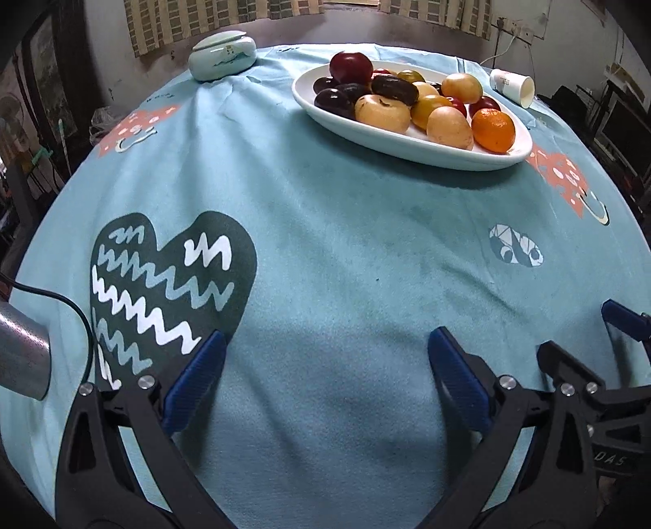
Prompt: Need depth of the lidded ceramic jar at (x=221, y=55) from the camera.
Response: 30 cm

Prompt: For this image, determine the depth of the point at (x=293, y=186).
Response: 16 cm

Prompt: What is the distance between the camera and the spot at (x=350, y=67)?
Response: 18 cm

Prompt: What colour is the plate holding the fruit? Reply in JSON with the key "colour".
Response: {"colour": "white"}

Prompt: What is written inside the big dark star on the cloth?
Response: It's a heart, with zigzag lines rather than writing.

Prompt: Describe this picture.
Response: Dark gripper arms with blue pads reach over a table covered in a patterned light blue cloth, where an oval dish of assorted fruit sits near a lidded pot and a cup lying on its side.

Prompt: Which object lies further away from the lens, the point at (x=201, y=355) or the teal tablecloth at (x=346, y=244)?
Response: the teal tablecloth at (x=346, y=244)

